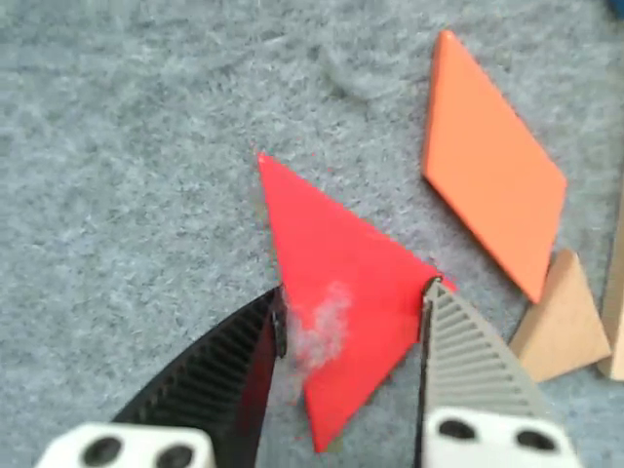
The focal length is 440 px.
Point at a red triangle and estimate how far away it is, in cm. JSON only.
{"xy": [326, 248], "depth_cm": 11.9}
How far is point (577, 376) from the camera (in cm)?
13.7
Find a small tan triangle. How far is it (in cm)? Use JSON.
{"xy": [560, 338], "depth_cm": 12.3}
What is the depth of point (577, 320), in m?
0.121
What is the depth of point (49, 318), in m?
0.137
